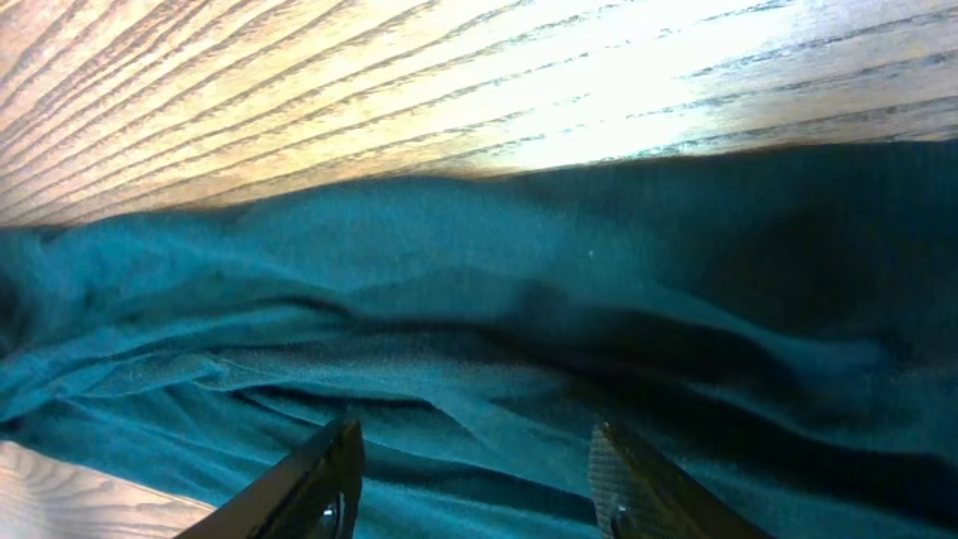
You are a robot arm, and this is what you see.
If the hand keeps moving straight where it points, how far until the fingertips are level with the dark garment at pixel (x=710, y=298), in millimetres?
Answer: 37
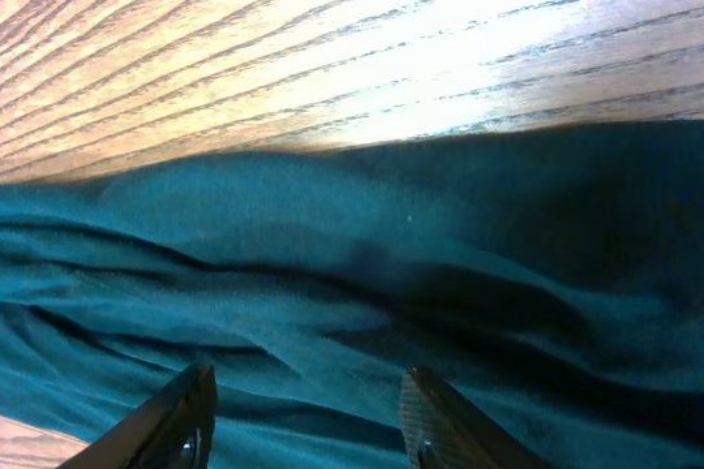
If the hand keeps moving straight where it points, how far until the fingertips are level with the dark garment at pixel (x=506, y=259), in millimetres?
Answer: 40
